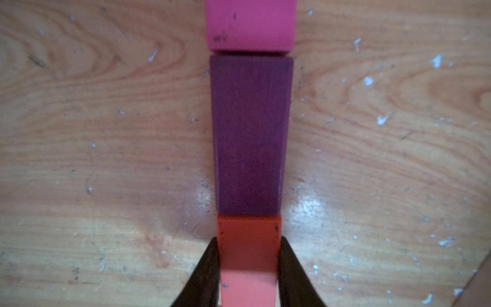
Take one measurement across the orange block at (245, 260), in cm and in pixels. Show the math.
True span ≈ 2.7 cm
Endpoints: (219, 260), (278, 260)
Span in pixels = 278 - 219 = 59 px
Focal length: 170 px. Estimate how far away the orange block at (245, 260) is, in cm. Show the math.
Distance from the camera = focal length × true span / span in pixels = 170 × 2.7 / 59 = 7.8 cm
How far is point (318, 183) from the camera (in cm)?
8.7
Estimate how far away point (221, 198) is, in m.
0.073
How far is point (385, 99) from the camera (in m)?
0.075
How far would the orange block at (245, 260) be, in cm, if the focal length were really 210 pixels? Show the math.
Distance from the camera = focal length × true span / span in pixels = 210 × 2.7 / 59 = 9.6 cm
